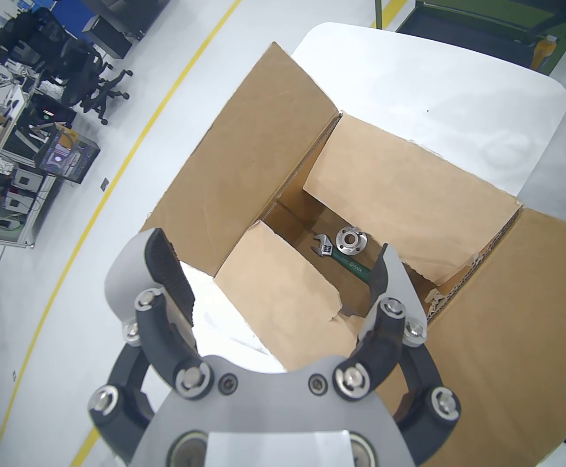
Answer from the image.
Tell me: the box near 398,204 or the green handle near 340,258, which is nearer the camera?
Answer: The box.
How much farther from the viewer is the point at 135,93 than the point at 336,210? Measure in inches. Round it.
Answer: 72 inches.
In terms of distance from the camera, does the point at 78,163 exceed the round metal flange near 349,239?
Answer: Yes.
Estimate the distance from the camera to the point at 501,341. Measure in inches. Round it.
Answer: 7 inches.
closest to cam between the point at 116,16 and the point at 476,179?
Answer: The point at 476,179.
What's the 3D distance the round metal flange near 349,239 to the box near 398,204? Measure in inches. Round it.
Answer: 6 inches.
